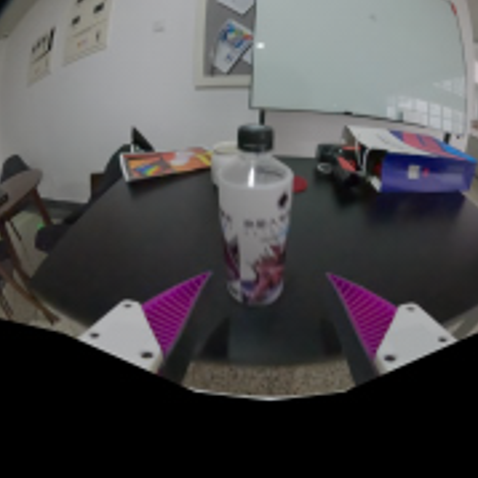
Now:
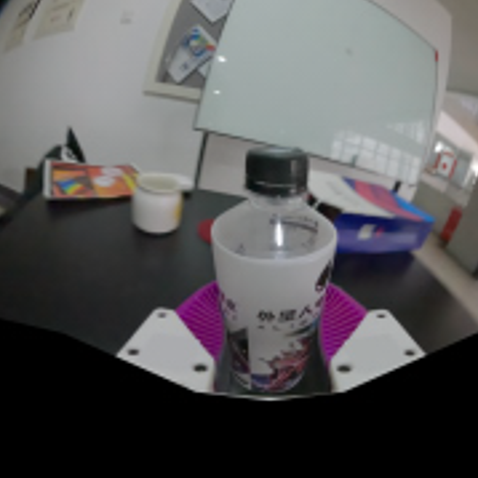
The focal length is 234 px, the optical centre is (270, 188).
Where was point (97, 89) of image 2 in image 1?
[149, 93]
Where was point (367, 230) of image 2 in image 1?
[414, 171]
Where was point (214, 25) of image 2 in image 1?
[245, 16]
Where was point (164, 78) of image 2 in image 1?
[211, 72]
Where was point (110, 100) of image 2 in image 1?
[165, 100]
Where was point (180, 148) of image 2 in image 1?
hidden
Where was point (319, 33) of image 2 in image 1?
[341, 6]
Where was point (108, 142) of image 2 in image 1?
[170, 138]
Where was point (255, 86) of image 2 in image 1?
[297, 63]
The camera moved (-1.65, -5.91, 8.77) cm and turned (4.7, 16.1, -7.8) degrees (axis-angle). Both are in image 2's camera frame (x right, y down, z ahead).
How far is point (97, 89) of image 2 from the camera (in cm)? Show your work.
In image 1: (149, 93)
Lens distortion: too large to triangulate
Estimated depth ~ 98.4 cm
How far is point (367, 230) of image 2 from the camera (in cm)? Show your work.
In image 1: (414, 171)
Lens distortion: too large to triangulate
Estimated depth ~ 51.5 cm
